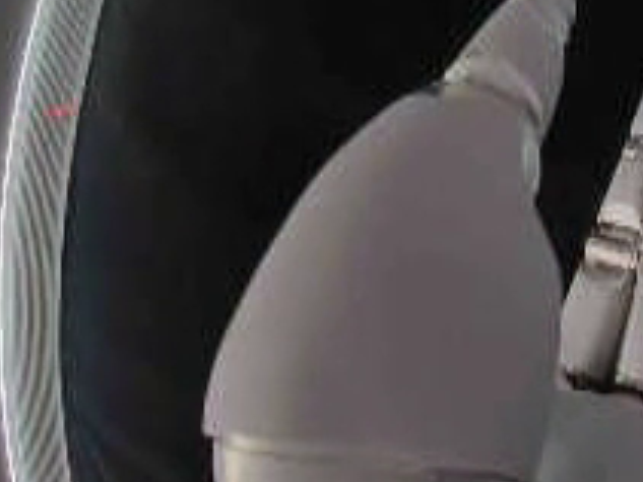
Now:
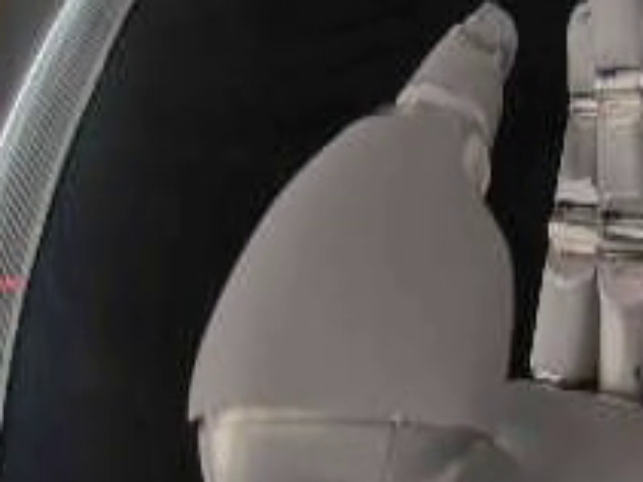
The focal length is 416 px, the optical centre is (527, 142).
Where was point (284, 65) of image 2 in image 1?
out of view
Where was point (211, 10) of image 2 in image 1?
out of view
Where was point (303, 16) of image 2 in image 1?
out of view
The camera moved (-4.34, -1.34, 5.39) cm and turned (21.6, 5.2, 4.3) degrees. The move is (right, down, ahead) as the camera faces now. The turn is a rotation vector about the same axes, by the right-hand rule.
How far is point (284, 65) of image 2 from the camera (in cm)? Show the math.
In image 1: out of view, so can't triangulate
Estimated depth ≈ 91.8 cm
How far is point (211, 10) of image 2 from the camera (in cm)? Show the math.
In image 1: out of view, so can't triangulate
Estimated depth ≈ 107.4 cm
